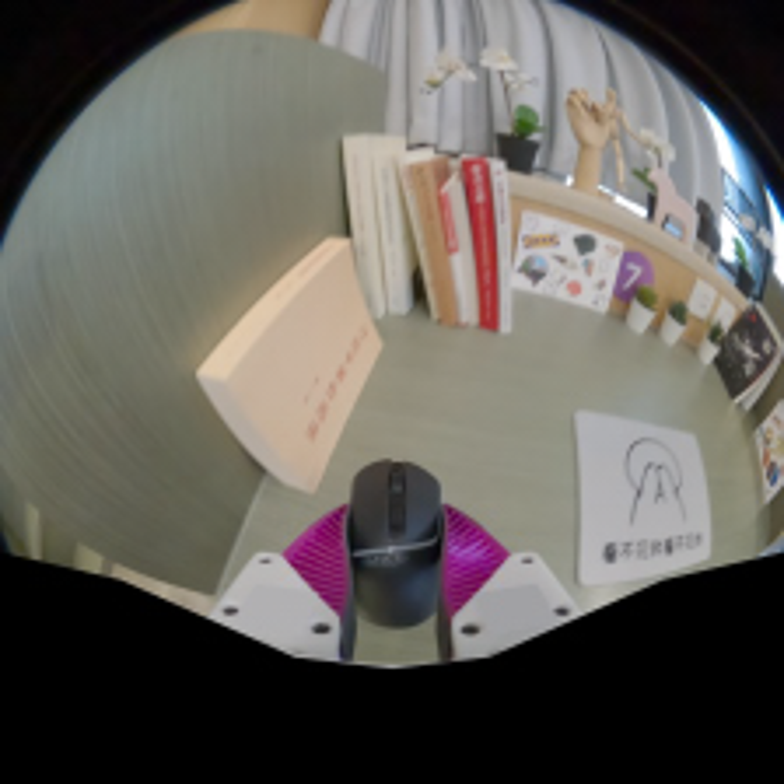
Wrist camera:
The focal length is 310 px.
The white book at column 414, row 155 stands 23.3 centimetres high.
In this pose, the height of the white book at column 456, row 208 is 19.5 centimetres.
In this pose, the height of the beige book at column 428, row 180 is 21.6 centimetres.
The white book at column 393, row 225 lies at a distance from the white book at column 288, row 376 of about 23.8 centimetres.
